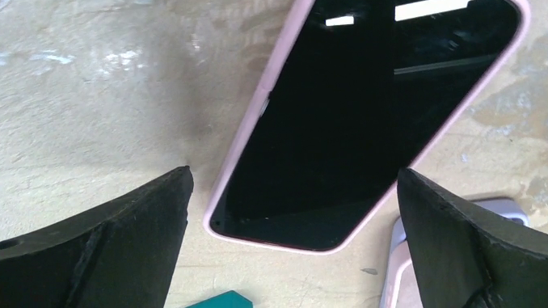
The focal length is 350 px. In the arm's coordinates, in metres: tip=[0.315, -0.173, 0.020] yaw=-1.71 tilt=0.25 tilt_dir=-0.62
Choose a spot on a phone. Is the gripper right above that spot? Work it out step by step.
Phone: at (370, 82)
Going straight down, the gripper lands at: (294, 171)
Gap right in the picture ~ 0.028 m
Gap up in the picture ~ 0.043 m
Picture right, in the arm's axes = (cos(yaw), sin(yaw)) = (cos(-1.71), sin(-1.71)) = (-0.139, -0.990)
Picture up, in the arm's axes = (-sin(yaw), cos(yaw)) = (0.990, -0.139)
Move = gap right * picture right + gap up * picture up = 0.028 * (-0.139, -0.990) + 0.043 * (0.990, -0.139) = (0.039, -0.034) m
New position = tip + move = (0.315, -0.173) + (0.039, -0.034) = (0.354, -0.207) m
Distance to move = sqrt(0.039**2 + (-0.034)**2) = 0.052 m
Lined up (within 0.02 m)? 0.052 >= 0.02, so no
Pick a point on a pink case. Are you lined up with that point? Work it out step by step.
Pink case: at (235, 154)
Going straight down, the gripper lands at: (294, 171)
Gap right in the picture ~ -0.024 m
Gap up in the picture ~ 0.011 m
Picture right, in the arm's axes = (cos(yaw), sin(yaw)) = (cos(-1.71), sin(-1.71)) = (-0.139, -0.990)
Picture up, in the arm's axes = (-sin(yaw), cos(yaw)) = (0.990, -0.139)
Move = gap right * picture right + gap up * picture up = -0.024 * (-0.139, -0.990) + 0.011 * (0.990, -0.139) = (0.014, 0.022) m
New position = tip + move = (0.315, -0.173) + (0.014, 0.022) = (0.329, -0.151) m
Distance to move = sqrt(0.014**2 + 0.022**2) = 0.026 m
Lined up (within 0.02 m)? 0.026 >= 0.02, so no
